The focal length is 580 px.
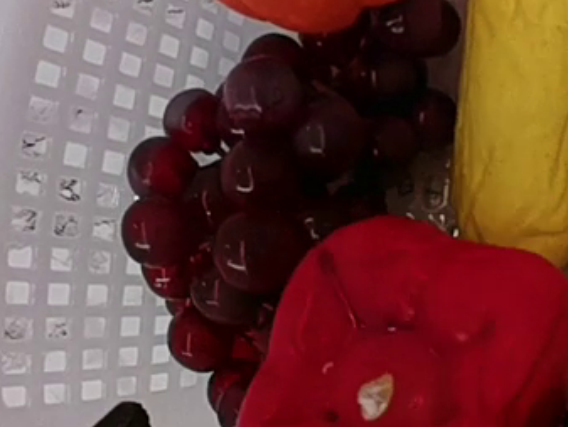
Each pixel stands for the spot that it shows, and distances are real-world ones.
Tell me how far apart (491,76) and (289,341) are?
8.5 cm

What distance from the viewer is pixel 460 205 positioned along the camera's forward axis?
152mm

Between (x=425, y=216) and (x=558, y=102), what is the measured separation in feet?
0.23

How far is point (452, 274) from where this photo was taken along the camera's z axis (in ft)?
0.32

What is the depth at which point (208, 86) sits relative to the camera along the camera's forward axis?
0.20 m

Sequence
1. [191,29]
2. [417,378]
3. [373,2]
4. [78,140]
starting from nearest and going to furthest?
[417,378] < [373,2] < [78,140] < [191,29]

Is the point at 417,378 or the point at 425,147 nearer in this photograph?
the point at 417,378

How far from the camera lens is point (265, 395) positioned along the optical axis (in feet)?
0.33

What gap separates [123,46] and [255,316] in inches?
3.57

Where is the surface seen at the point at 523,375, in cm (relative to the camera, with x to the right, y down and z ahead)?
(3.8, 2.7, 8.6)

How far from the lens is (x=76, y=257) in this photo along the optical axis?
0.552ft

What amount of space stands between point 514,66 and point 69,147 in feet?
0.41

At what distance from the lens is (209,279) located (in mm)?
156

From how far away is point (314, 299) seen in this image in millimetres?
103

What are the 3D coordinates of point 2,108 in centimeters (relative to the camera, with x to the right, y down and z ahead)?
(-7.7, -2.6, 14.4)

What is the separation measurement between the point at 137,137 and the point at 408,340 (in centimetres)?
11.8

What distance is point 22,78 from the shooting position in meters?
0.15

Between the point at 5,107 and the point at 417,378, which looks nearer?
the point at 417,378

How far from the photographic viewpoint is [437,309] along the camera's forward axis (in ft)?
0.31

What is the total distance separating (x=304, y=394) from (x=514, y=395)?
0.04 metres

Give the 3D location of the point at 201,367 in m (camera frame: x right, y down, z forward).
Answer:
(-0.025, 0.045, 0.166)

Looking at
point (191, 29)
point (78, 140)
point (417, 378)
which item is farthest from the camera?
point (191, 29)

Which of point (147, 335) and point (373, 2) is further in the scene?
point (147, 335)
